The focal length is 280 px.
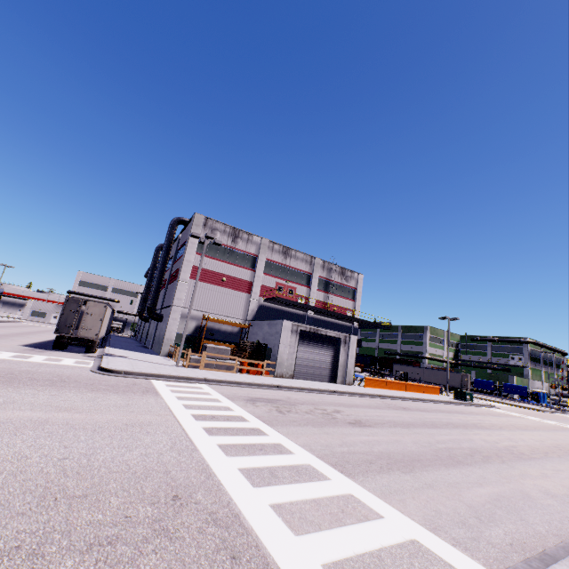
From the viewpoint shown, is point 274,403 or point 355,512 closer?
point 355,512

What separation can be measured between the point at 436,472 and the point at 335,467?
3.03 meters

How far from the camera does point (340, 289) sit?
3981 cm

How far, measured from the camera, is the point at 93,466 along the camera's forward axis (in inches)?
199

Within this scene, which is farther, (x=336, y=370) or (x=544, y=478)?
(x=336, y=370)

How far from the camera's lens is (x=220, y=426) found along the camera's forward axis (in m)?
8.65

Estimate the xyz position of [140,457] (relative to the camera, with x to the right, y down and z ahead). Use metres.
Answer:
(-2.88, 3.47, 5.71)

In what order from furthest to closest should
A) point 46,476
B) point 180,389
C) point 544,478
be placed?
point 180,389
point 544,478
point 46,476

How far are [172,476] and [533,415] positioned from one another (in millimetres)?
40174

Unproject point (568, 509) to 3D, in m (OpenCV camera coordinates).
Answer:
(6.53, 5.18, 6.54)

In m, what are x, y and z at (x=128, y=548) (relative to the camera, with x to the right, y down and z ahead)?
(-1.81, 3.07, 3.31)

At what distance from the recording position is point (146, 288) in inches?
1734

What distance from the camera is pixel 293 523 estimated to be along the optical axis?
432 centimetres

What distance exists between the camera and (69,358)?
57.9 feet

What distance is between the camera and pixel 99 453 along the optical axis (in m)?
5.57

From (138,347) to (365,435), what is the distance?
31.8m

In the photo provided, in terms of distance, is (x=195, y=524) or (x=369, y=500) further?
(x=369, y=500)

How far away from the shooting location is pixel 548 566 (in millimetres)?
4137

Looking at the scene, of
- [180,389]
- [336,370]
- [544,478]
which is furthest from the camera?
[336,370]

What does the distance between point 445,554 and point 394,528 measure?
0.74m

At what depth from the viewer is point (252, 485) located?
5.28 meters

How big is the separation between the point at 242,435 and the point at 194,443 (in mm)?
1621

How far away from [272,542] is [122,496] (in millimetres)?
2358
